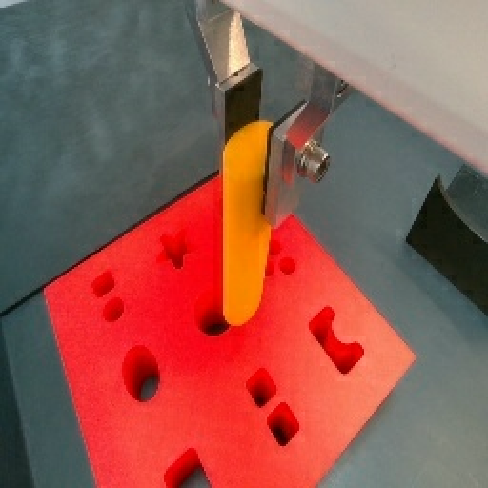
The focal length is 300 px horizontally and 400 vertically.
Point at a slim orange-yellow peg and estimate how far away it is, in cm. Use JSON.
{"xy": [241, 195], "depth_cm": 13.2}
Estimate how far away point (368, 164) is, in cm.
42.2
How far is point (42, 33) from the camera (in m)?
0.315
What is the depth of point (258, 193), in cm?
13.4
